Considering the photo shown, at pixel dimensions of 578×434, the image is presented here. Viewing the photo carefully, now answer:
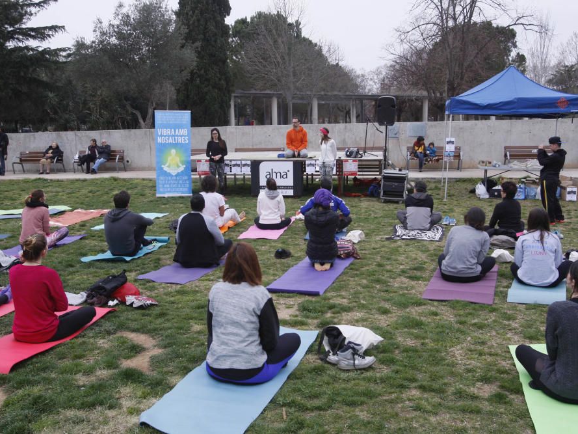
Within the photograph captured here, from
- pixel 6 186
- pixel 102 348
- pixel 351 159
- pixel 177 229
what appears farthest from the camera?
pixel 6 186

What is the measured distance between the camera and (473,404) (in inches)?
150

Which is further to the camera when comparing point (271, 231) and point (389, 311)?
point (271, 231)

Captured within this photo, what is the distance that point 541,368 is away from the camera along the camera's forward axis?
3.89 meters

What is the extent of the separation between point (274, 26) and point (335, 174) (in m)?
22.6

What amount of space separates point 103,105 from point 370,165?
78.5ft

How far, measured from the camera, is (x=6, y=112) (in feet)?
87.9

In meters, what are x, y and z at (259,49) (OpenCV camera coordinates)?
(-1.89, -10.65, 34.42)

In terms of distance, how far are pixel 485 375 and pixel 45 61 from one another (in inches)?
1064

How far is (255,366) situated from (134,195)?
1080 centimetres

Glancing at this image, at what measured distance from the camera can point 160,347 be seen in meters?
4.92

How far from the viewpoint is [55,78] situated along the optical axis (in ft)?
94.2

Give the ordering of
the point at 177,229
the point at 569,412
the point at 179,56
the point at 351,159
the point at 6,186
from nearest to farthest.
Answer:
the point at 569,412, the point at 177,229, the point at 351,159, the point at 6,186, the point at 179,56

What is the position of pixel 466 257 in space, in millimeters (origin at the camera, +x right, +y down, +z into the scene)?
(2128, 491, 6449)

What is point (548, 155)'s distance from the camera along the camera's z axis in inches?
409

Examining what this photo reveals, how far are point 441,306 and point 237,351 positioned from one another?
2.78 metres

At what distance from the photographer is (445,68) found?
25412 millimetres

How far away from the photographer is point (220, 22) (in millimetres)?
30651

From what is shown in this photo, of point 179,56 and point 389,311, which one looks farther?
point 179,56

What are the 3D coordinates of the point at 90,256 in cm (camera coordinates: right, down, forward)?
(-301, 59, 830)

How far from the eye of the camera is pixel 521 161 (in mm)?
17205

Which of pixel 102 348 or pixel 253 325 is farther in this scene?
pixel 102 348

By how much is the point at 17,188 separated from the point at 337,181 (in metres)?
9.09
